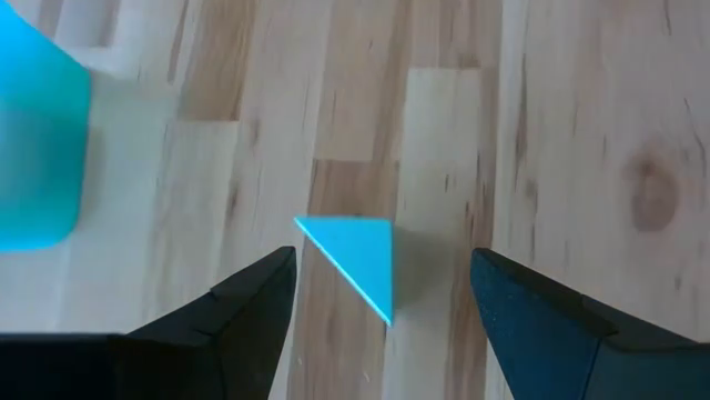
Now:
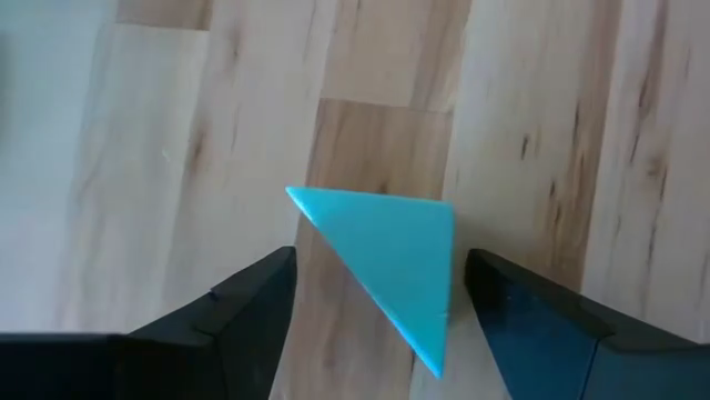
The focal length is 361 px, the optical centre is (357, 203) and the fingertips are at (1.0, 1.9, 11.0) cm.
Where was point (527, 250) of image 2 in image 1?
[455, 250]
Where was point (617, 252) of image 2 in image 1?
[512, 247]
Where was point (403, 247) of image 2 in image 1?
[364, 248]
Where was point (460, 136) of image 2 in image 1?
[405, 178]
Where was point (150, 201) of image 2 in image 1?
[203, 238]
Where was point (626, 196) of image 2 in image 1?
[514, 210]
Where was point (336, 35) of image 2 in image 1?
[321, 118]
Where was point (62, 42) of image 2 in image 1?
[141, 137]
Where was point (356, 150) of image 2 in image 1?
[339, 192]
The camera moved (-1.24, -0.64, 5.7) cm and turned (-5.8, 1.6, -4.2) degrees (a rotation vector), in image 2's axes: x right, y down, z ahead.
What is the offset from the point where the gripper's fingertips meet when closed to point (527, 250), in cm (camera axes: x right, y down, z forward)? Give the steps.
Match in image 1: (455, 250)
Lens distortion: small
With the camera's turn undone = (455, 250) rotated by (5.8, -1.6, 4.2) degrees = (441, 220)
Shift in x = 441 - 527 = -86 px
Pixels from centre = 441 - 357 = 84 px
Depth = (focal length · move right - pixels from centre · move ahead) / shift = (361 · (-1.24) - 84 · 5.7) / (-86) = (-447.64 - 478.8) / (-86) = -926.44 / (-86) = 10.8 cm
Right of the camera = (x - centre x) · depth / focal length = (527 - 357) · 10.8 / 361 = 5.1 cm
Down from the camera = (y - centre y) · depth / focal length = (250 - 203) · 10.8 / 361 = 1.4 cm
Offset = (right, down, depth) - fingertips = (5.1, 1.4, 10.8) - (1.0, 1.9, 11.0) = (4.1, -0.5, -0.2) cm
Would the fingertips close on that exact spot? maybe
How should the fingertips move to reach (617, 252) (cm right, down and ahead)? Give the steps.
Match in image 1: (512, 247)
Lens distortion: small
With the camera's turn undone = (512, 247) rotated by (5.8, -1.6, 4.2) degrees = (497, 221)
Shift in x = 497 - 617 = -120 px
Pixels from centre = 497 - 357 = 140 px
Depth = (focal length · move right - pixels from centre · move ahead) / shift = (361 · (-1.24) - 140 · 5.7) / (-120) = (-447.64 - 798) / (-120) = -1245.64 / (-120) = 10.4 cm
Right of the camera = (x - centre x) · depth / focal length = (617 - 357) · 10.4 / 361 = 7.5 cm
Down from the camera = (y - centre y) · depth / focal length = (252 - 203) · 10.4 / 361 = 1.4 cm
Offset = (right, down, depth) - fingertips = (7.5, 1.4, 10.4) - (1.0, 1.9, 11.0) = (6.5, -0.5, -0.6) cm
Would the fingertips close on that exact spot? no
